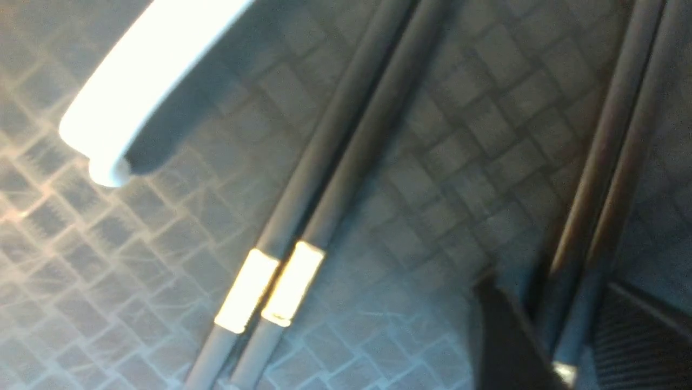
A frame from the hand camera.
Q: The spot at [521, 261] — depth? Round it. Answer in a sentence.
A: Along the camera's viewing axis, the spot at [521, 261] is 4 inches out.
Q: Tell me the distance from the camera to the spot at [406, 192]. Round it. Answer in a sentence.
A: The camera depth at the spot at [406, 192] is 4 inches.
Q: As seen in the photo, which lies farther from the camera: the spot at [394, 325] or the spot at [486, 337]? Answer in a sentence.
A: Of the pair the spot at [394, 325] and the spot at [486, 337], the one farther out is the spot at [394, 325].
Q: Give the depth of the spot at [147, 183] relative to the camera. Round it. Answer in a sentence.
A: The spot at [147, 183] lies at roughly 4 inches from the camera.
